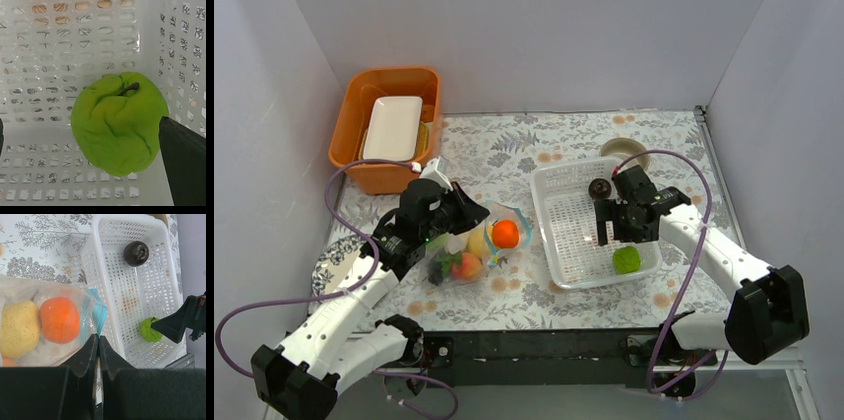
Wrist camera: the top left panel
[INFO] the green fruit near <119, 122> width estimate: 6 centimeters
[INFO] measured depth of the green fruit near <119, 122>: 17 centimeters
